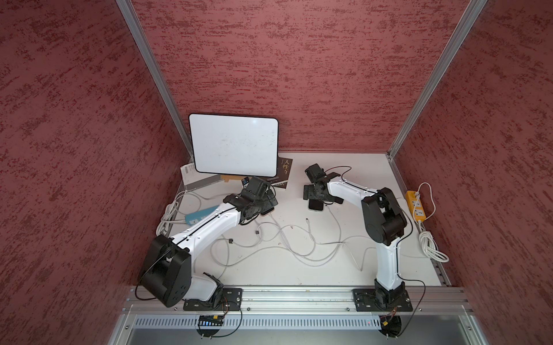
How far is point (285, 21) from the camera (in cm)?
75.6
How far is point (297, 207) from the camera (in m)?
0.992
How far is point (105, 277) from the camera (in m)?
0.660
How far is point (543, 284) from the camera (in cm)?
54.0
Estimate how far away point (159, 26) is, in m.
0.779
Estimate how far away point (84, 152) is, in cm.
58.8
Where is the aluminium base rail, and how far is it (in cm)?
(321, 302), 76.5 cm
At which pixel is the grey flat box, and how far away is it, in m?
(193, 180), 1.091 m
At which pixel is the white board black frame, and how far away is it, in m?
(222, 144), 1.007 m
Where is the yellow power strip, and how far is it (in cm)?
(415, 205), 95.7 cm
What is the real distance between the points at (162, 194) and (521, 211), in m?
1.298
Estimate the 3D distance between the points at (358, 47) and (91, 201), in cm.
105.7
